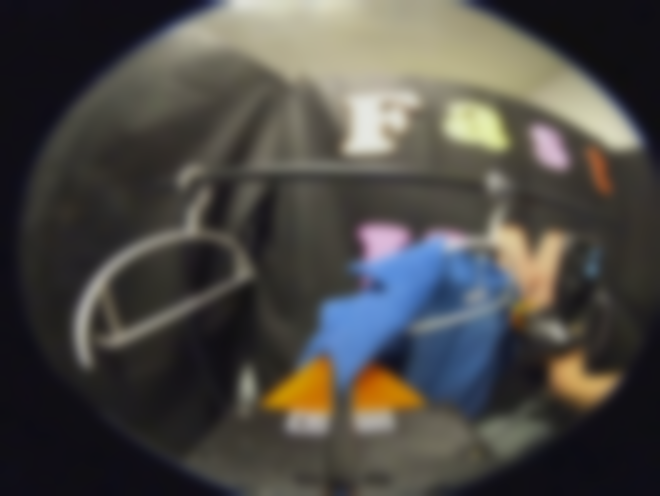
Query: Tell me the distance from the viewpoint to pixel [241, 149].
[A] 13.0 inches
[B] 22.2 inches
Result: B
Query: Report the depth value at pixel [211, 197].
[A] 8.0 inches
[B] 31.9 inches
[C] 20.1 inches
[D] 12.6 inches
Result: C
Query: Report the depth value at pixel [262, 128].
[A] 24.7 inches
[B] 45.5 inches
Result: A
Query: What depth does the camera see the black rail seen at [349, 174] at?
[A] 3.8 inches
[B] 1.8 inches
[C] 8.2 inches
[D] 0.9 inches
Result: C
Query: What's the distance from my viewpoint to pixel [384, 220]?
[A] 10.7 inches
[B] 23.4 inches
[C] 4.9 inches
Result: B
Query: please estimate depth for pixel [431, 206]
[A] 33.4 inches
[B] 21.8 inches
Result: B
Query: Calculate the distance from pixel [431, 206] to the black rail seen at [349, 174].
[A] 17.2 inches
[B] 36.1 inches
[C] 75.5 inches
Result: A
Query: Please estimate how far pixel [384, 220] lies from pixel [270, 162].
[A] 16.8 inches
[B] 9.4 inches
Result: A
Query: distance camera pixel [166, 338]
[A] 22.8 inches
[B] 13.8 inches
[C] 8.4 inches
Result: B
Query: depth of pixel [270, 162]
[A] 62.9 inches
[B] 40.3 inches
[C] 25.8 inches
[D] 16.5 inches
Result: C
